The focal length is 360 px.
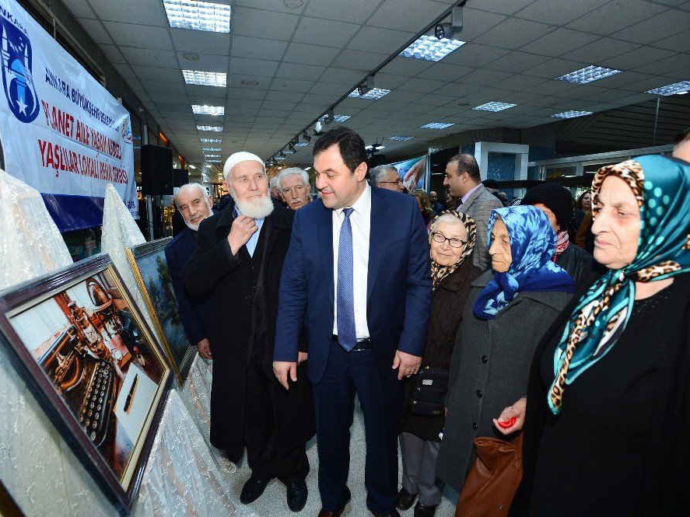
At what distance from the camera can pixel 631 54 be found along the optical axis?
536 cm

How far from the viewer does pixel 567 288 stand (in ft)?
4.67

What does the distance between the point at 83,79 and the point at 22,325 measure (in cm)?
208

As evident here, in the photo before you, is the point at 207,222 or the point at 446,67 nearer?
the point at 207,222

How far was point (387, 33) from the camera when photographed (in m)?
4.61

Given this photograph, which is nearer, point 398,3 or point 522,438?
point 522,438

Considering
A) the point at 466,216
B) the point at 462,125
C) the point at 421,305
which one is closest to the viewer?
the point at 421,305

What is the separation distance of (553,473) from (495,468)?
264 mm

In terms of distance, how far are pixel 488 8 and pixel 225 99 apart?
533cm

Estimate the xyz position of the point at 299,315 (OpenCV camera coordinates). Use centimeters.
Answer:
(-22, 27, 170)

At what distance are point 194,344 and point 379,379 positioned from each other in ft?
4.08

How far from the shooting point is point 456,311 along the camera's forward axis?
174cm

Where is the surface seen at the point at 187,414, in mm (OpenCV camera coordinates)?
(-678, 672, 1537)

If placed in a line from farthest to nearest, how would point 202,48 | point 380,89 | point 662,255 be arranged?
point 380,89 → point 202,48 → point 662,255

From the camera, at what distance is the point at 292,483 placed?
6.43ft

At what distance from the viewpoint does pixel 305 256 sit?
1.64 m

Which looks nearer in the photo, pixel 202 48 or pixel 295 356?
pixel 295 356

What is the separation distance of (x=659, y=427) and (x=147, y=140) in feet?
30.7

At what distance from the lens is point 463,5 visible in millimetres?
3974

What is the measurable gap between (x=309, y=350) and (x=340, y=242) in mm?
525

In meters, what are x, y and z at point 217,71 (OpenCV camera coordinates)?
(-2.09, -3.04, 5.84)

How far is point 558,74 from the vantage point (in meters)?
6.20

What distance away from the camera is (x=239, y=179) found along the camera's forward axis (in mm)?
1878
